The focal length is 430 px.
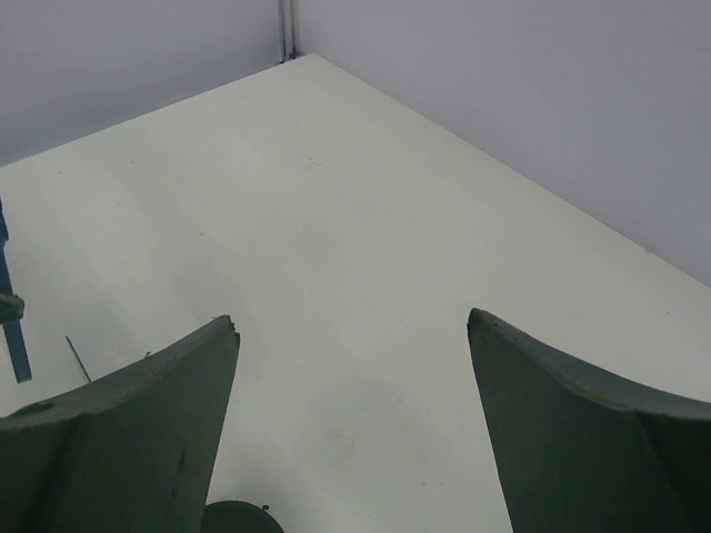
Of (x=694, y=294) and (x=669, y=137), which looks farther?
(x=694, y=294)

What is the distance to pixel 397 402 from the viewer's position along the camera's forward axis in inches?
16.66

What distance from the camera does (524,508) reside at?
0.10 metres

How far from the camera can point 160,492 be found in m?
0.09

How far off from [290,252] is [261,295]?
72 millimetres

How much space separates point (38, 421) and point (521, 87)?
0.65 m

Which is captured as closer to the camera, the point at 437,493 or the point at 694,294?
the point at 437,493

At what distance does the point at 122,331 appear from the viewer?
454 mm

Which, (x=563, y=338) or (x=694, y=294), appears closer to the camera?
(x=563, y=338)

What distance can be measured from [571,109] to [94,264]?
620 millimetres

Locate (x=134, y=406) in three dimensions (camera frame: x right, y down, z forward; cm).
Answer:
(-4.2, 2.6, 8.2)

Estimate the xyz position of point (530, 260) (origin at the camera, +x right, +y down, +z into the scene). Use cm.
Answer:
(22.1, -1.5, 54.9)

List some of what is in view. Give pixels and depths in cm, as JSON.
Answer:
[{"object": "walls", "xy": [500, 111], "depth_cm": 63.0}]

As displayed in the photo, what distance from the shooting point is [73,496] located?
0.07 m

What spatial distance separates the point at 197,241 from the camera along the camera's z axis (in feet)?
1.77

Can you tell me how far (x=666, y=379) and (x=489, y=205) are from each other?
29.4 centimetres

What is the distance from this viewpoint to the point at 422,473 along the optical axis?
38.4 centimetres

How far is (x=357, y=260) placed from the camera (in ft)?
1.75
